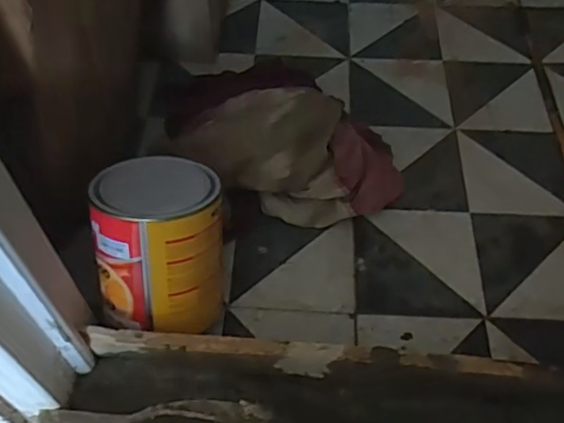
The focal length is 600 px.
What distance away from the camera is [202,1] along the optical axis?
2.350 ft

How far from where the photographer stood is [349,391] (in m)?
0.481

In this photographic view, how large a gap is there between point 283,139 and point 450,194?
21.2 centimetres

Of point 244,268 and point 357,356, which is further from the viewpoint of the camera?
point 244,268

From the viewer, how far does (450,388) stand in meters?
0.463

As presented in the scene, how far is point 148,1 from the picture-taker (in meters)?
0.732

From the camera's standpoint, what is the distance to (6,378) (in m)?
0.405

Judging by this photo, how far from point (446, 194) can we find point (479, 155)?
2.55 inches

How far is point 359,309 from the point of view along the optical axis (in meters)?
0.581

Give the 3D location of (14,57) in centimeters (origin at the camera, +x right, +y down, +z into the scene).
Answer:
(-15.4, -8.9, 34.5)

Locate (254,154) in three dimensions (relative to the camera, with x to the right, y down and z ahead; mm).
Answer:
(-26, -56, 585)

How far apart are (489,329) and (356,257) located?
0.144 m

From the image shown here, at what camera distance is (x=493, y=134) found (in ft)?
2.358

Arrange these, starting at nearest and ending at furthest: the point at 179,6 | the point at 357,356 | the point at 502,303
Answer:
the point at 357,356
the point at 502,303
the point at 179,6

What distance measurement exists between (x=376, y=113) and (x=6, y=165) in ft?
1.598

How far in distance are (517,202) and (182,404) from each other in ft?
1.513

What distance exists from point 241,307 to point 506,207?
0.307m

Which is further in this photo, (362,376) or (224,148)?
(224,148)

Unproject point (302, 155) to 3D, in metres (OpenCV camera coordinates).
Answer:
(0.020, -0.055, 0.586)

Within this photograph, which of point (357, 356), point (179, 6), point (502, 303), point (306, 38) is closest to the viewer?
point (357, 356)

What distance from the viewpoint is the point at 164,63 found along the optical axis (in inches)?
31.20

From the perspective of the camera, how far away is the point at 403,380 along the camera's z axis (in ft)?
1.561

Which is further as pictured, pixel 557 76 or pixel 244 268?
pixel 557 76
